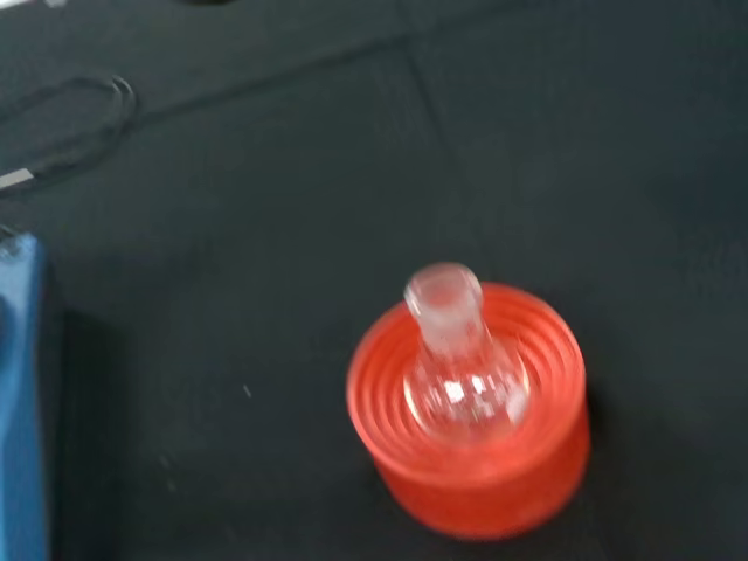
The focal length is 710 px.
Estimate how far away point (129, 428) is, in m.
0.37
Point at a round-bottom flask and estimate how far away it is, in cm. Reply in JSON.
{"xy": [461, 364], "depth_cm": 26.6}
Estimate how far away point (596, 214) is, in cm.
39.0
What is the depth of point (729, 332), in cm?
32.4
